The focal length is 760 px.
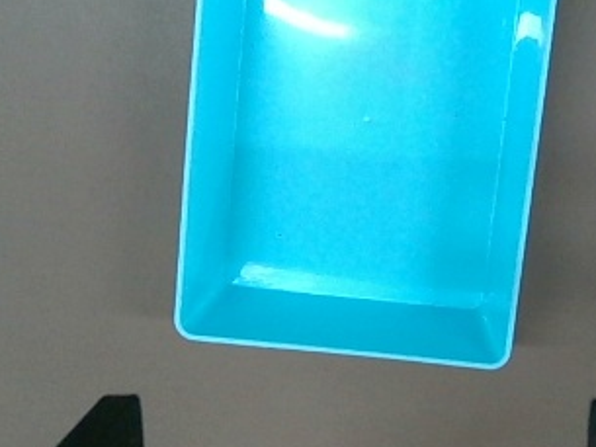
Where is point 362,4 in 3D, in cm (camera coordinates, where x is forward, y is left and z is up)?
(59.4, -5.1, 17.5)

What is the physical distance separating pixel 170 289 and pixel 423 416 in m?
0.240

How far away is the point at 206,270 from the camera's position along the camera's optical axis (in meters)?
0.606

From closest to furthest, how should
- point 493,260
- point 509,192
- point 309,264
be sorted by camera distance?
point 509,192, point 493,260, point 309,264

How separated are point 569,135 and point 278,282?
27.1 cm

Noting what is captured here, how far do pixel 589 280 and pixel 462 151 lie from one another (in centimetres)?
15.4

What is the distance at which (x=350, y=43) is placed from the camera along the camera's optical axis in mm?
602

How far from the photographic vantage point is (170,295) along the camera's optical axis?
2.186 ft

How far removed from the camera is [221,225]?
0.629m

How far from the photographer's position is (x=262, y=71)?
615mm

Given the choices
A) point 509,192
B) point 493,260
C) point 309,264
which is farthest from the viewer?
point 309,264

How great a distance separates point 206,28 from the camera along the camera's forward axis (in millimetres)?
529

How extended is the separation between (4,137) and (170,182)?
140mm

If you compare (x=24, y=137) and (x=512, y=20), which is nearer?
(x=512, y=20)

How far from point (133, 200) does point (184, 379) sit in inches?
6.29

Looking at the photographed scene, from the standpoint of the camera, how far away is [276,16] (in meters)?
0.605

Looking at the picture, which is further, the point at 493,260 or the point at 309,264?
the point at 309,264

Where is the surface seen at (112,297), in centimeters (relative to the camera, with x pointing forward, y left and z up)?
(67.3, 15.3, -6.1)

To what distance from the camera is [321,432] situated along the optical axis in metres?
0.675

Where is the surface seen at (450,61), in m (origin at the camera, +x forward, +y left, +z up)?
(0.595, -0.123, 0.131)

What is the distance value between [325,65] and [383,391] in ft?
0.922

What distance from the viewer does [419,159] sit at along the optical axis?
615 millimetres

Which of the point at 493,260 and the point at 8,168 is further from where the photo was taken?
the point at 8,168
